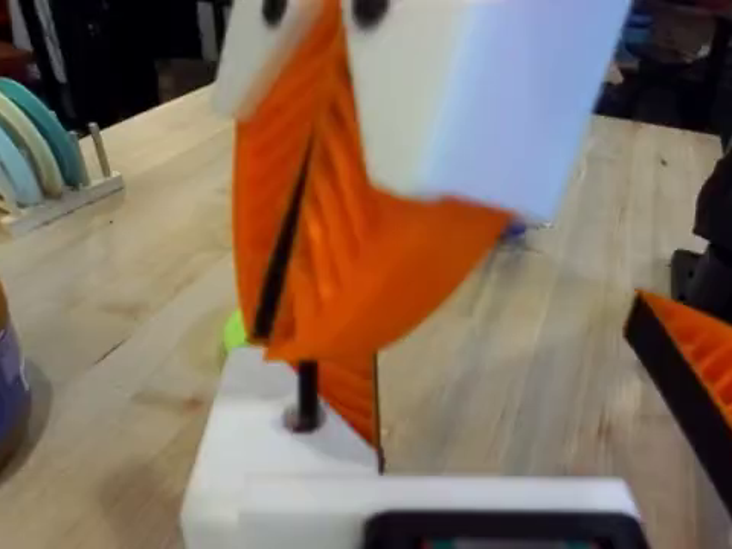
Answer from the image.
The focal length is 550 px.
* **pixel <439, 328> or the holder at <61, 206> nearer camera:** pixel <439, 328>
* **direct distance pixel <452, 234>–the holder at <61, 206> (centimetres):** 55
* **depth of pixel <302, 301> (centimetres):** 13
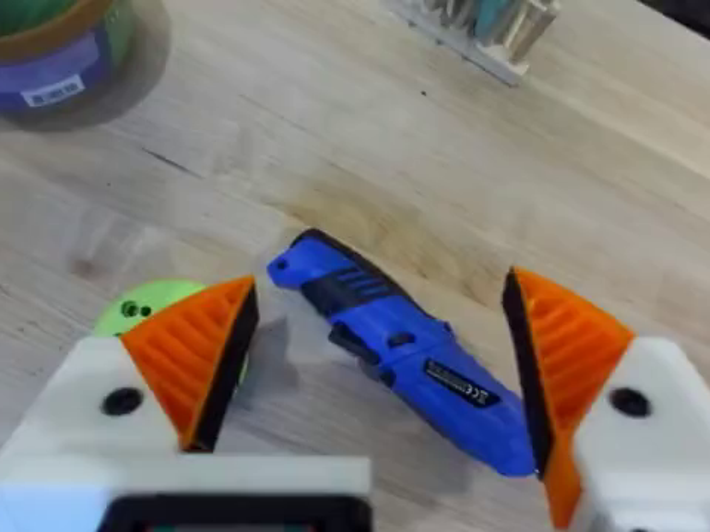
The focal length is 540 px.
* **pixel <701, 303> or the blue screwdriver at <398, 348> nearer camera:** blue screwdriver at <398, 348>
* **direct distance the blue screwdriver at <398, 348>–pixel <11, 74> (centimetres):** 25
* **depth of pixel <355, 318> (centimetres):** 32
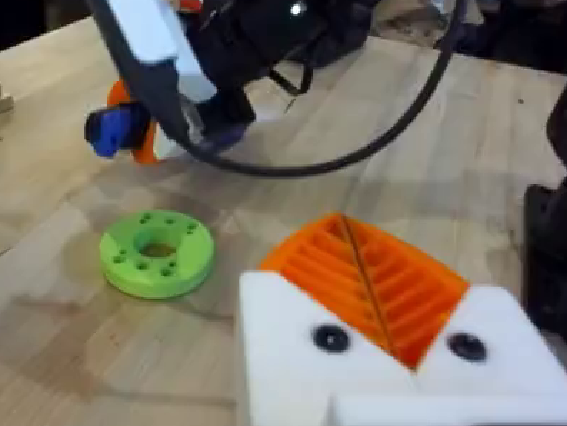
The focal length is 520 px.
* **pixel <29, 130> or the lime-green disc at <156, 253> nearer camera:** lime-green disc at <156, 253>
* **direct distance the table at <29, 216>–the lime-green disc at <156, 253> (centimetres):** 12
* **depth of the table at <29, 216> (centimetres):** 43
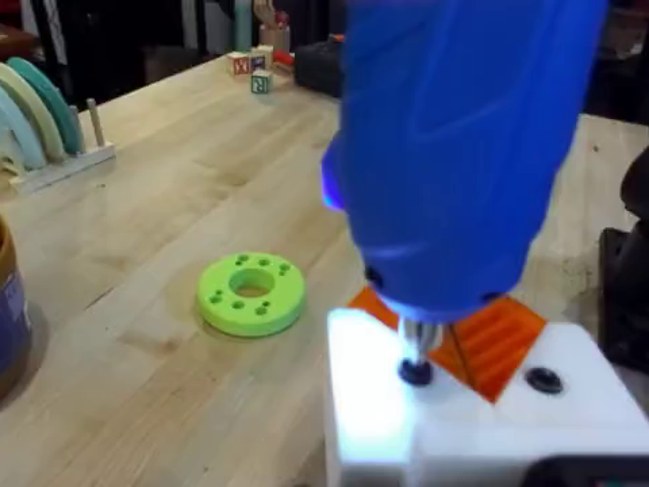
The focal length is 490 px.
* **pixel <130, 402> or pixel <292, 303> nearer camera:** pixel <130, 402>
* **direct distance pixel <138, 218>–the lime-green disc at <250, 292> (centimetres):** 17
* **depth of the lime-green disc at <250, 292> (centimetres):** 42
